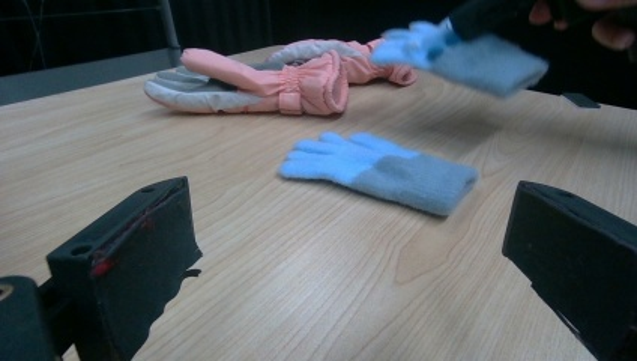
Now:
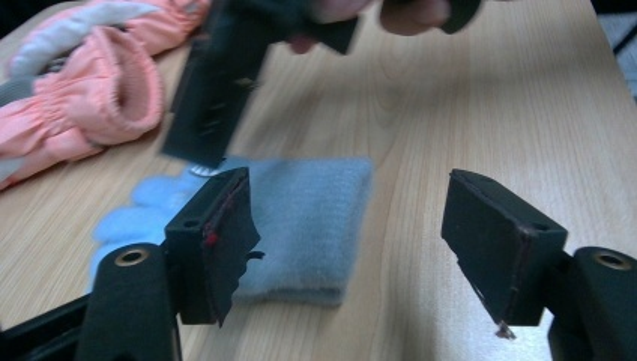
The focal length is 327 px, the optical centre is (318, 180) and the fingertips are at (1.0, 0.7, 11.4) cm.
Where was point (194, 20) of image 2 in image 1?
[380, 72]
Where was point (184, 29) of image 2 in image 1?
[371, 74]
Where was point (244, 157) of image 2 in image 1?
[397, 142]
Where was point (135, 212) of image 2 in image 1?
[318, 143]
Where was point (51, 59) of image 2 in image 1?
[294, 60]
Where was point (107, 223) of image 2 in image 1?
[300, 142]
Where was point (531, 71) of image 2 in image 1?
[631, 146]
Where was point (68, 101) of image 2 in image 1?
[304, 77]
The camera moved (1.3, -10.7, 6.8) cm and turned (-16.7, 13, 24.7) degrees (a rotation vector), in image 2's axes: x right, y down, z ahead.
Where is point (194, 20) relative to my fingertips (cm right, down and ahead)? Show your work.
Same point in image 1: (380, 72)
Lens distortion: small
With the camera's turn undone = (380, 72) rotated by (16.7, -13, -24.7) degrees = (229, -49)
Disparity in y = -49 − 20 = -69 px
Pixels from centre = -49 − 180 = -229 px
Depth = (focal length × move down − pixels from centre × move ahead) ÷ disparity = (327 × (-10.7) − (-229) × 6.8) ÷ (-69) = (-3498.9 − (-1557.2)) ÷ (-69) = -1941.7 ÷ (-69) = 28.1 cm
Right of the camera ≈ -10.8 cm
Down from the camera ≈ -13.9 cm
Offset = (right, down, depth) − fingertips = (-10.8, -13.9, 28.1) − (1.0, 0.7, 11.4) = (-11.8, -14.6, 16.7) cm
Is that point where the fingertips would close? no
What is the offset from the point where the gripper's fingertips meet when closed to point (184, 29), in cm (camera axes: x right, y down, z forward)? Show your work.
Same point in image 1: (371, 74)
Lens distortion: small
With the camera's turn undone = (371, 74) rotated by (16.7, -13, -24.7) degrees = (220, -43)
Disparity in y = -43 − 29 = -72 px
Pixels from centre = -43 − 180 = -223 px
Depth = (focal length × move down − pixels from centre × move ahead) ÷ disparity = (327 × (-10.7) − (-223) × 6.8) ÷ (-72) = (-3498.9 − (-1516.4)) ÷ (-72) = -1982.5 ÷ (-72) = 27.5 cm
Right of the camera ≈ -11.4 cm
Down from the camera ≈ -12.9 cm
Offset = (right, down, depth) − fingertips = (-11.4, -12.9, 27.5) − (1.0, 0.7, 11.4) = (-12.4, -13.6, 16.1) cm
Is that point where the fingertips would close? no
